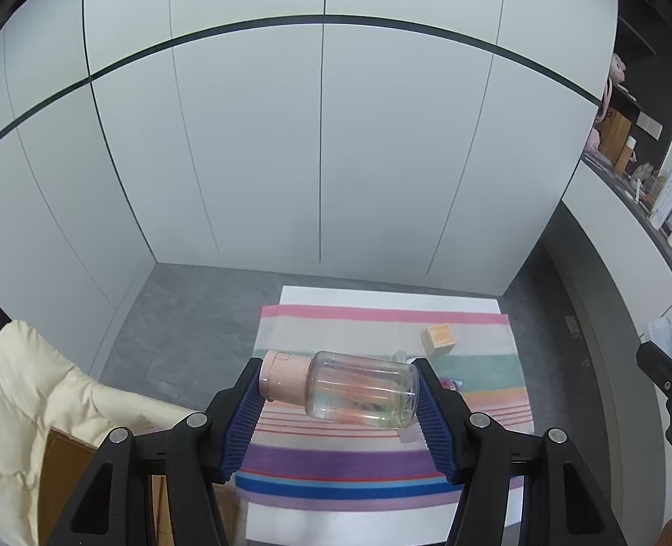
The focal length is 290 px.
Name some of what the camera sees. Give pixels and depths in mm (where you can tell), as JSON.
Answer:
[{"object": "clear bottle", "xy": [361, 389]}, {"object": "white tabletop", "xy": [385, 530], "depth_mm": 318}, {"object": "cream padded cover", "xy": [24, 419]}, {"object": "orange cube", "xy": [439, 337], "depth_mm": 529}]

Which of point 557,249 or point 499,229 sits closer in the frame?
point 499,229

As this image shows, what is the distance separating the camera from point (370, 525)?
32.5cm

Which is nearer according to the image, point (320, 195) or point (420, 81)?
point (420, 81)

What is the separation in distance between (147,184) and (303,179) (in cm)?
68.2

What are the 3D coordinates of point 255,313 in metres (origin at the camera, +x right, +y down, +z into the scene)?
(-0.332, 0.163, 1.140)

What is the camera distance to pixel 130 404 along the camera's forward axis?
1.211 ft

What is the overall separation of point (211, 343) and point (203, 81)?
957 millimetres

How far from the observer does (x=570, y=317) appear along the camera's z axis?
117.3cm

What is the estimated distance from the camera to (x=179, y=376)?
0.926 m

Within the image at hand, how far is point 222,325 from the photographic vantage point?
1090 millimetres

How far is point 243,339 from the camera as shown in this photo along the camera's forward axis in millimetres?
1055

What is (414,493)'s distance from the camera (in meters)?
0.363

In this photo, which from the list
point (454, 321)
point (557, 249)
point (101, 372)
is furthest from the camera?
point (557, 249)

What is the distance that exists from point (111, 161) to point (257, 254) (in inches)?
32.08

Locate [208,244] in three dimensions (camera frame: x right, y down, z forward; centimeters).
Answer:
(-57.6, -13.8, 119.8)

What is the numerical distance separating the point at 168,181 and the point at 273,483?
42.69 inches

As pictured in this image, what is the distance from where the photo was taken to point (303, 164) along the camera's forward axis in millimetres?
888
